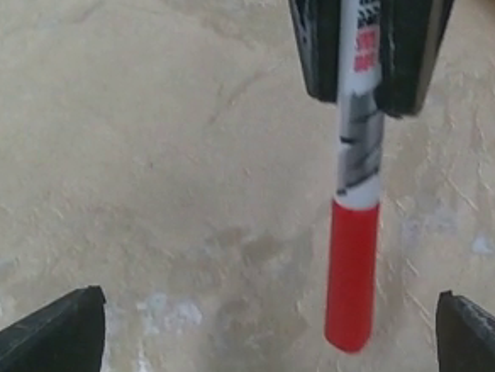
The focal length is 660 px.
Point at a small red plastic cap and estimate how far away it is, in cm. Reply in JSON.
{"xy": [353, 242], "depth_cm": 14.8}
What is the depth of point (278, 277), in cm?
22.7
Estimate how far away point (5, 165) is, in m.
0.243
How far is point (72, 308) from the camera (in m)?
0.130
